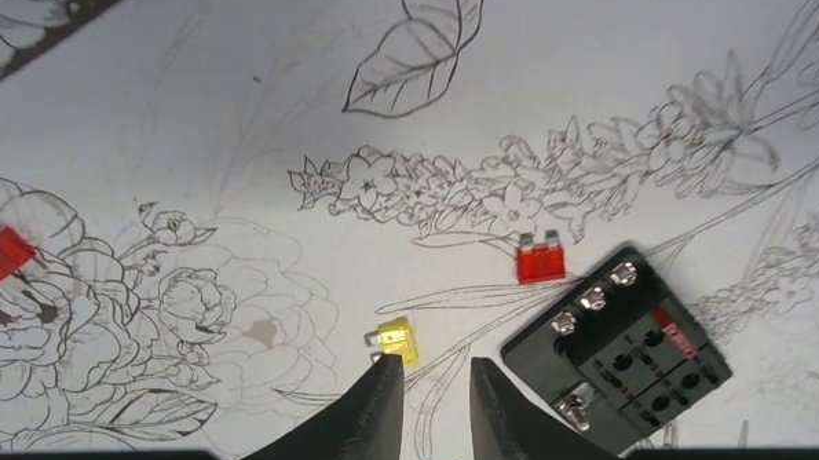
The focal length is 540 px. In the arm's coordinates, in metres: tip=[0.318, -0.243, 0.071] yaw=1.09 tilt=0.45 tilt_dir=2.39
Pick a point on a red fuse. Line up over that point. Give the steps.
Red fuse: at (540, 262)
Where the gripper would land: (403, 277)
Error right in the image ≈ 0.053 m
Error up in the image ≈ 0.005 m
Image right, in the arm's axes = (cos(yaw), sin(yaw)) = (cos(1.09), sin(1.09)) = (0.462, 0.887)
Image up, in the arm's axes = (-sin(yaw), cos(yaw)) = (-0.887, 0.462)
Move = error right × image right + error up × image up = 0.053 × (0.462, 0.887) + 0.005 × (-0.887, 0.462) = (0.020, 0.049) m
New position = tip + move = (0.318, -0.243) + (0.020, 0.049) = (0.338, -0.194) m
Distance to move = √(0.020² + 0.049²) = 0.053 m
Lined up to begin with (within 0.02 m)? 0.053 ≥ 0.02, so no
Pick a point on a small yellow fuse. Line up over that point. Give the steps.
Small yellow fuse: at (392, 335)
Where the gripper would land: (403, 277)
Error right in the image ≈ -0.005 m
Error up in the image ≈ -0.024 m
Image right, in the arm's axes = (cos(yaw), sin(yaw)) = (cos(1.09), sin(1.09)) = (0.462, 0.887)
Image up, in the arm's axes = (-sin(yaw), cos(yaw)) = (-0.887, 0.462)
Move = error right × image right + error up × image up = -0.005 × (0.462, 0.887) + (-0.024) × (-0.887, 0.462) = (0.019, -0.016) m
New position = tip + move = (0.318, -0.243) + (0.019, -0.016) = (0.337, -0.259) m
Distance to move = √(0.019² + (-0.016)²) = 0.025 m
Lined up to begin with (within 0.02 m)? 0.025 ≥ 0.02, so no
